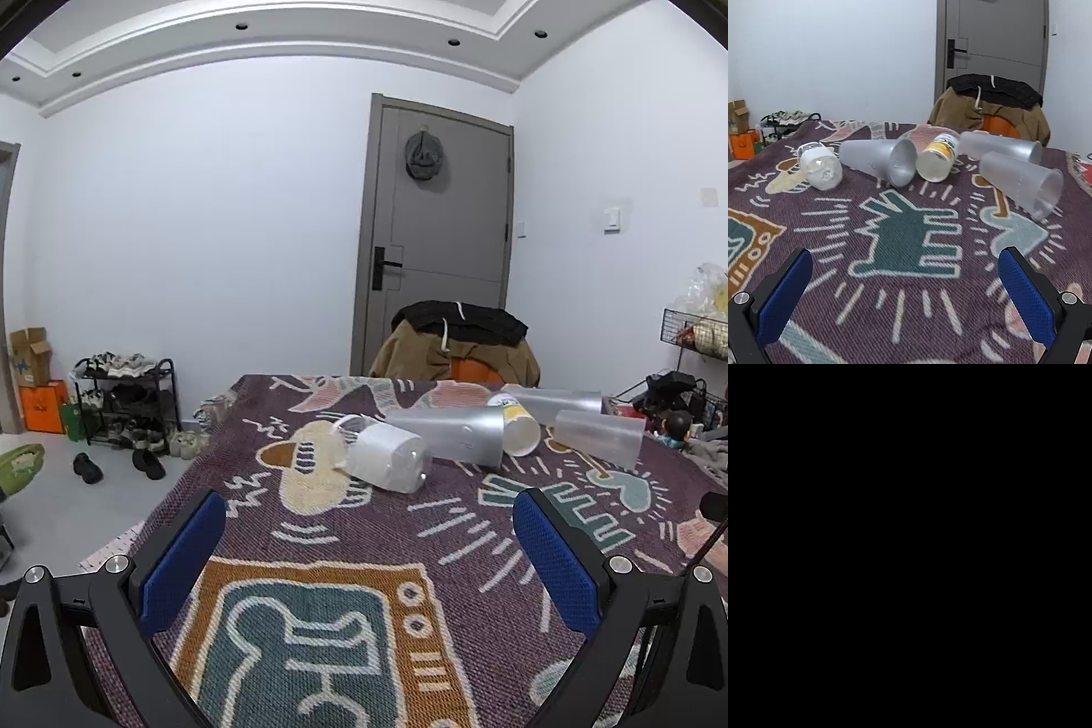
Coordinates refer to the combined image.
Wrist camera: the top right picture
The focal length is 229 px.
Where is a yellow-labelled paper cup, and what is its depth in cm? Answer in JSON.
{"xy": [938, 157], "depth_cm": 39.7}
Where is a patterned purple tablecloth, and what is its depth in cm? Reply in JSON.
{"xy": [900, 226], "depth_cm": 31.8}
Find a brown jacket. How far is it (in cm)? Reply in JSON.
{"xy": [988, 107], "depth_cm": 104.2}
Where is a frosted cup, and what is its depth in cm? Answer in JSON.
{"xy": [880, 161], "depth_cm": 37.4}
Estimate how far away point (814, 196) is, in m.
0.38
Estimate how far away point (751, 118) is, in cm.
212.2
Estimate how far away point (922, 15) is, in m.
1.40
